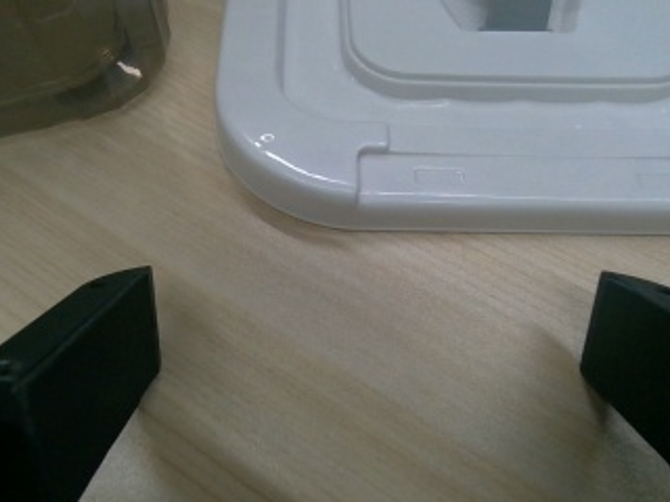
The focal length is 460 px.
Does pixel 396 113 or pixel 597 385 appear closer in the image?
pixel 597 385

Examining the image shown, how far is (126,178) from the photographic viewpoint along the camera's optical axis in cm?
11.9

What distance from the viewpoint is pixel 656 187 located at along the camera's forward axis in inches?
4.26

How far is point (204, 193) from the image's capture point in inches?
4.61

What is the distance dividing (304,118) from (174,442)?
0.258ft

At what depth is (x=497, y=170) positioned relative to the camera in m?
0.109

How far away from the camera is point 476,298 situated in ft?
0.345

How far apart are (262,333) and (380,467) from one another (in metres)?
0.036

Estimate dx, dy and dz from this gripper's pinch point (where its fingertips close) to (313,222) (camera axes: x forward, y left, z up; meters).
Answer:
(0.001, 0.012, 0.013)

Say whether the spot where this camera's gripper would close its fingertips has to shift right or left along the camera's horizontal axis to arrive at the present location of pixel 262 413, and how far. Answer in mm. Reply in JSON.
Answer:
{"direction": "left", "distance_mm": 21}

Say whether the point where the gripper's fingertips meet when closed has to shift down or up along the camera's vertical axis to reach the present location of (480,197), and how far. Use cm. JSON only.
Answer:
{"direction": "up", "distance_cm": 1.9}

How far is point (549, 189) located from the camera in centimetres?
10.7

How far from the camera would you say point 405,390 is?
0.313 feet

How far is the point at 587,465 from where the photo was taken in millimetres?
89

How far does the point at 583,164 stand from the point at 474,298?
0.042 metres

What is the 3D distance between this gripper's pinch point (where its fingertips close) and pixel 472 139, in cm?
4.5

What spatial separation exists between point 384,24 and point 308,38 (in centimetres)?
2.2

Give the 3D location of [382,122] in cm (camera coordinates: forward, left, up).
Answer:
(11.3, -1.2, 3.2)

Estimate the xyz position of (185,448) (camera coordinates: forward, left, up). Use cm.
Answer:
(8.9, 3.0, -3.9)

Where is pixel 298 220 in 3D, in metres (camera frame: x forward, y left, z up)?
(0.114, 0.009, 0.008)

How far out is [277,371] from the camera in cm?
9.7

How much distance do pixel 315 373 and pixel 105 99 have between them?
0.100 metres

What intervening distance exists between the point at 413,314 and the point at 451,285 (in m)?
0.012

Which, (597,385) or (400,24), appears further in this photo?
(400,24)
